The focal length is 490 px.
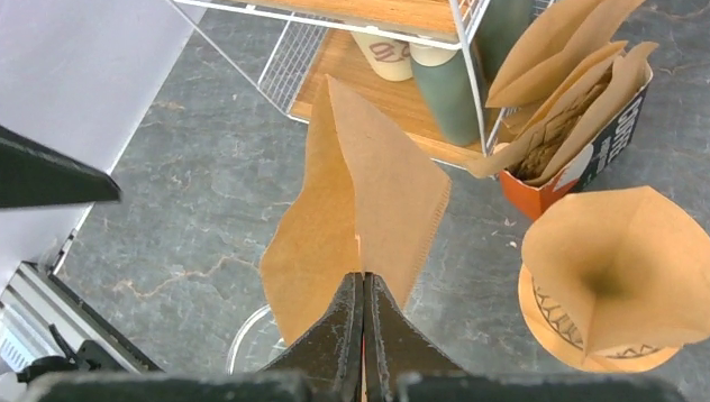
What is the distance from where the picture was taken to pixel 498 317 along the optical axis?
1.637 feet

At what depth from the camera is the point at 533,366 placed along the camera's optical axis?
47.2 cm

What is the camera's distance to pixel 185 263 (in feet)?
2.21

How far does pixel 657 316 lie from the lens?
0.27 metres

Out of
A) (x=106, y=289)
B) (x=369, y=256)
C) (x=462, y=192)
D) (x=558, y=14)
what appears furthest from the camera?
(x=106, y=289)

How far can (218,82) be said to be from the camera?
752 millimetres

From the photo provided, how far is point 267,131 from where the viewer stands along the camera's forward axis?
0.69 m

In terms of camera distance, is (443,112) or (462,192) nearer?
(443,112)

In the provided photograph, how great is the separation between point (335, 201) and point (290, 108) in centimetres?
55.2

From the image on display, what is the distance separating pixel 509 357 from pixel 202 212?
1.474 feet

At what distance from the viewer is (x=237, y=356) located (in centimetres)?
60.0

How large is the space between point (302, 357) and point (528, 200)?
1.322ft

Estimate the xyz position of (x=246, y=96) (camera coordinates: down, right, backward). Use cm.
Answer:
(-15.2, -15.8, -72.1)

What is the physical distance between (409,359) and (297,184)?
570 mm

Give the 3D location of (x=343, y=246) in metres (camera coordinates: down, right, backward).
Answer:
(0.014, -0.003, -0.145)

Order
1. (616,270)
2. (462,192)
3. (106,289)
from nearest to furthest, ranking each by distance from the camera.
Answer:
1. (616,270)
2. (462,192)
3. (106,289)

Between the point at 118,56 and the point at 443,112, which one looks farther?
the point at 118,56

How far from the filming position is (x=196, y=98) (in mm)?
760

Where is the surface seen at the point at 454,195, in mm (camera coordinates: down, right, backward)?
(-5, 115, -557)

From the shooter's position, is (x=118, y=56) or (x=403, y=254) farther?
(x=118, y=56)

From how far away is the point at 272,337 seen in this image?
1.937 ft

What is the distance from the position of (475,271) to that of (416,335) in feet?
1.47

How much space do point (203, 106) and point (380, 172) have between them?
65.7 cm
